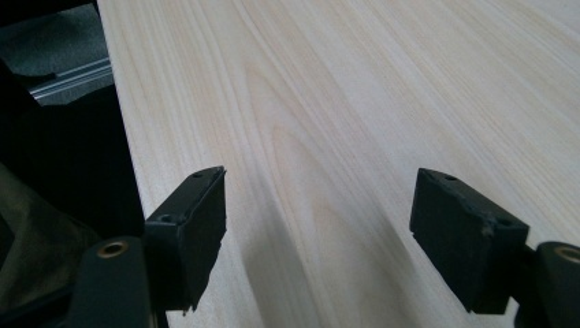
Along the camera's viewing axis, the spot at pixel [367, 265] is 111 mm out.
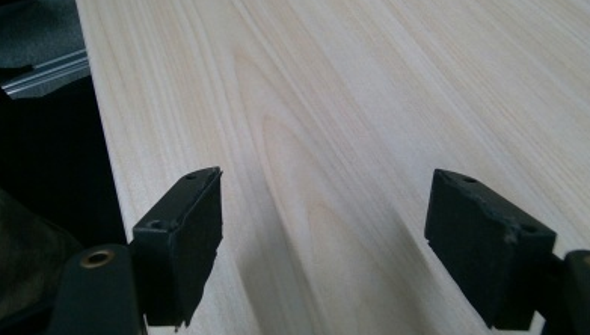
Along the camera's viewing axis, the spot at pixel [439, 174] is 86 mm out.
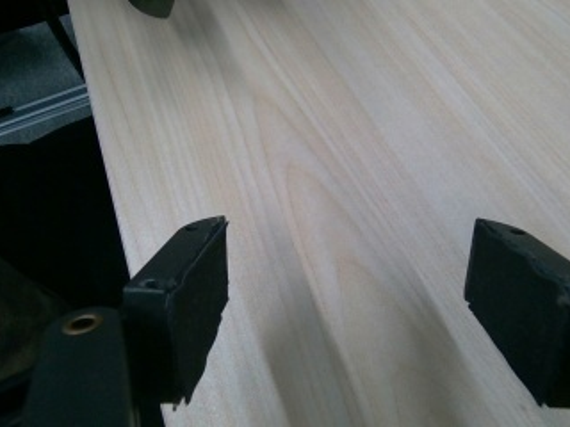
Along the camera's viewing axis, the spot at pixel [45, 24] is 1305 mm out.
